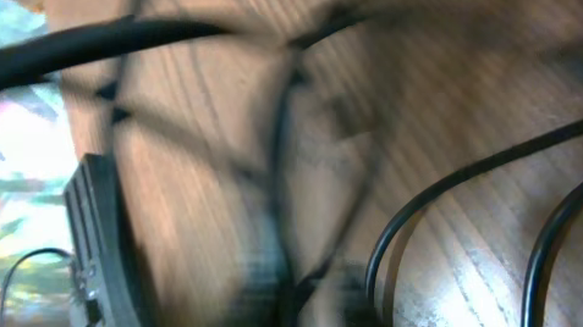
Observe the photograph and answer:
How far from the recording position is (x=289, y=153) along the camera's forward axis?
0.219 metres

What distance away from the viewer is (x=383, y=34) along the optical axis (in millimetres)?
186

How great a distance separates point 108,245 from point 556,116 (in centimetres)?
30.5

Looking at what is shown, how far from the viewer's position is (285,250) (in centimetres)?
21.4

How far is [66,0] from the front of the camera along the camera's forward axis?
0.506 meters

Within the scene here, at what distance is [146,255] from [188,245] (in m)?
0.059

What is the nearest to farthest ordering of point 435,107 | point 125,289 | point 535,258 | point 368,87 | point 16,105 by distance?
1. point 535,258
2. point 435,107
3. point 368,87
4. point 125,289
5. point 16,105

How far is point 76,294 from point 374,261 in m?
0.255

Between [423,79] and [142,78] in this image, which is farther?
[142,78]

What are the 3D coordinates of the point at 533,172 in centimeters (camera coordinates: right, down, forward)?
(8.6, 0.3, 14.0)

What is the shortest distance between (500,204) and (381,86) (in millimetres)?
73

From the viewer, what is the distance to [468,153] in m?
0.155

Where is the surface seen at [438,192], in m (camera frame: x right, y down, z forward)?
(0.060, 0.012, 0.162)

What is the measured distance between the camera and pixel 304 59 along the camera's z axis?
0.715 ft

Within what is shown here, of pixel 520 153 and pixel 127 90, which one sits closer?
pixel 520 153

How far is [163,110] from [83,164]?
4.46 inches

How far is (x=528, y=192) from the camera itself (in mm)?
140

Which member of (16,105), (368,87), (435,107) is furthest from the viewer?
(16,105)

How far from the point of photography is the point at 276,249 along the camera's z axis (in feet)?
0.715

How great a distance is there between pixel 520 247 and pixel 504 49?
74mm

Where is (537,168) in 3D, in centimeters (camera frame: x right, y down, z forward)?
(8.7, 0.2, 13.9)

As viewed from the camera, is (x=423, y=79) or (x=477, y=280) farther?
(x=423, y=79)

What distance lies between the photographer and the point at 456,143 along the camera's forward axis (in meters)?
0.159
